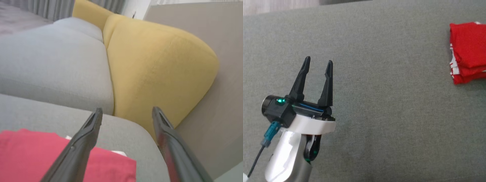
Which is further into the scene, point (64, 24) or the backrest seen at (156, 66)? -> point (64, 24)
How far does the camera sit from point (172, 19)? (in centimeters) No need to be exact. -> 95cm
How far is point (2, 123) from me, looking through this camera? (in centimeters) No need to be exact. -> 23cm
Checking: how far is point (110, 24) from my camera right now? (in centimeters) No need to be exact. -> 164cm
